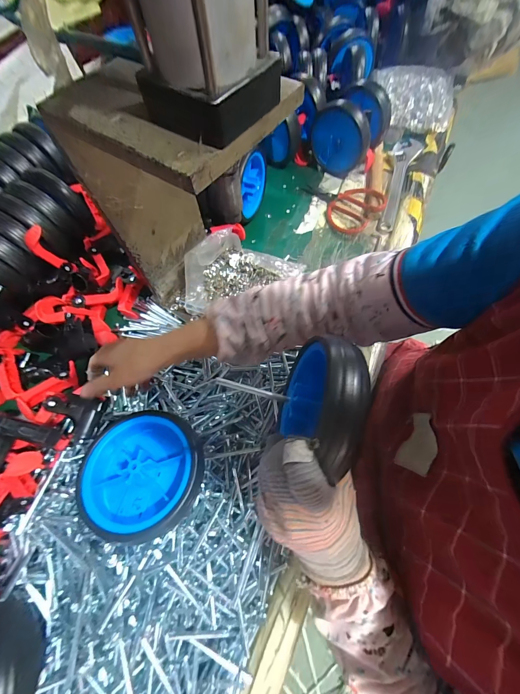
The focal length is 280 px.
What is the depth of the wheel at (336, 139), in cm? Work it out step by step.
Endpoints: (340, 99), (340, 179)
Actual size ≈ 17.3 cm
Size in pixels = 179 - 99 = 80 px
Distance from the camera = focal length * actual size / size in pixels = 280 * 17.3 / 80 = 60.5 cm
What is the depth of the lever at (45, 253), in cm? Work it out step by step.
Endpoints: (30, 228), (71, 272)
Actual size ≈ 10.8 cm
Size in pixels = sqrt((71 - 30)^2 + (272 - 228)^2) = 60 px
Distance from the camera = focal length * actual size / size in pixels = 280 * 10.8 / 60 = 50.4 cm
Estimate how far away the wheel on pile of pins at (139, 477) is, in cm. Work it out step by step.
Endpoints: (139, 411), (139, 544)
Actual size ≈ 14.9 cm
Size in pixels = 544 - 411 = 133 px
Distance from the camera = focal length * actual size / size in pixels = 280 * 14.9 / 133 = 31.4 cm
